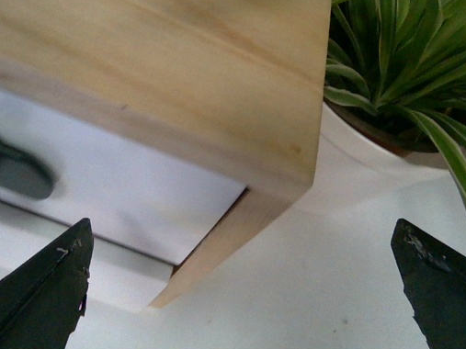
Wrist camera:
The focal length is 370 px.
[INFO] the drawer at x=152, y=202 along-axis offset from the gripper tips: 1.2 cm
[INFO] L/R of the drawer at x=152, y=202 w.r.t. gripper: left
